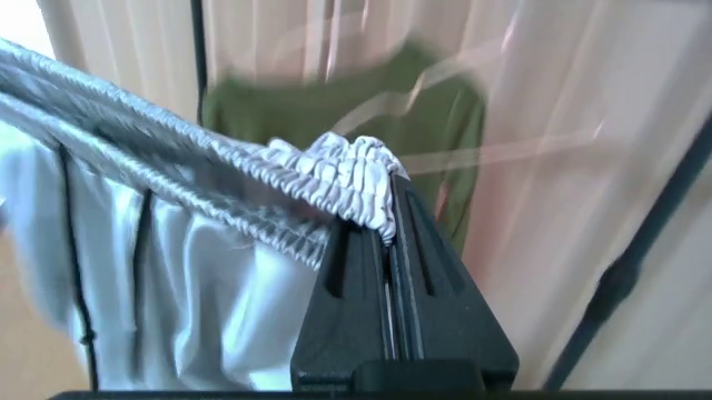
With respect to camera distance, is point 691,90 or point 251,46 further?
point 251,46

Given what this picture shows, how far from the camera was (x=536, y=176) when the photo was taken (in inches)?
26.54

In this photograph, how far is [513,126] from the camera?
0.654m

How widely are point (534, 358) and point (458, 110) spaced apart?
0.624 meters

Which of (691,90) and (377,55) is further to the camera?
(377,55)

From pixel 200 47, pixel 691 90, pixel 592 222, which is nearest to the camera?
pixel 691 90

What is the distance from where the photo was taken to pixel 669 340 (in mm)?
699

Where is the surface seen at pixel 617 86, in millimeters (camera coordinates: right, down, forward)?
(411, -181, 561)

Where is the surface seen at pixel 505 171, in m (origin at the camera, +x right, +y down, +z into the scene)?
(0.290, -0.058, 0.695)

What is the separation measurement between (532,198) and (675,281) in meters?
0.284

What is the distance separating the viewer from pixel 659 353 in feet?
2.358

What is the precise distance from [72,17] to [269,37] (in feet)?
2.270

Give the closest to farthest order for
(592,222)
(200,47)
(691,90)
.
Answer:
(691,90) < (592,222) < (200,47)

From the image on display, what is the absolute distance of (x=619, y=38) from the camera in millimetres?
535

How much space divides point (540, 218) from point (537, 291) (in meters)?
0.179

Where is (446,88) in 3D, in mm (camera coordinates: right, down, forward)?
(164, -202, 645)

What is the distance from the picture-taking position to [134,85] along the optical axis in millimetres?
1031

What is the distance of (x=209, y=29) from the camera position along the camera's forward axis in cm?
82.3

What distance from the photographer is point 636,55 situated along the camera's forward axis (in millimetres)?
535

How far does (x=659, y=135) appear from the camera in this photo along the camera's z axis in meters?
0.567

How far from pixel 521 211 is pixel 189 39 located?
0.851m

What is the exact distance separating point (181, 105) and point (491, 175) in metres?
0.812

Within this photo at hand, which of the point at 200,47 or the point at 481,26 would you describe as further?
the point at 200,47
